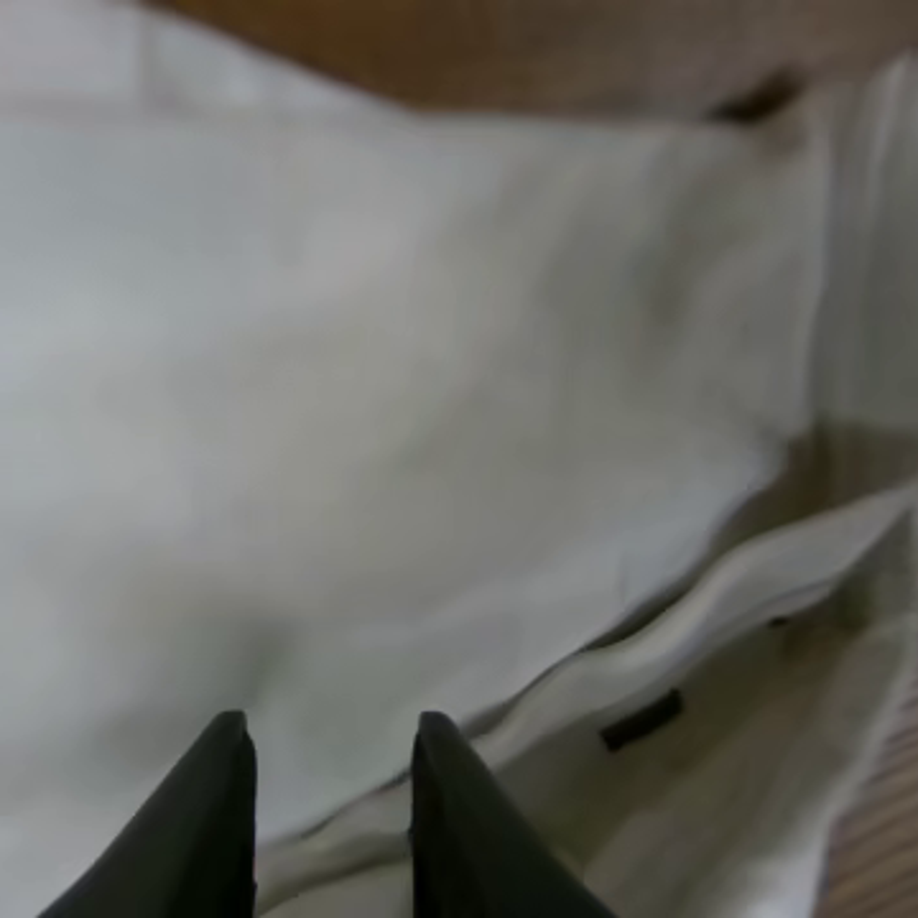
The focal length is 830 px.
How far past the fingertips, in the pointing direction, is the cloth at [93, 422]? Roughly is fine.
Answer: about 2 inches
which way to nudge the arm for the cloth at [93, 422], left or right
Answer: left
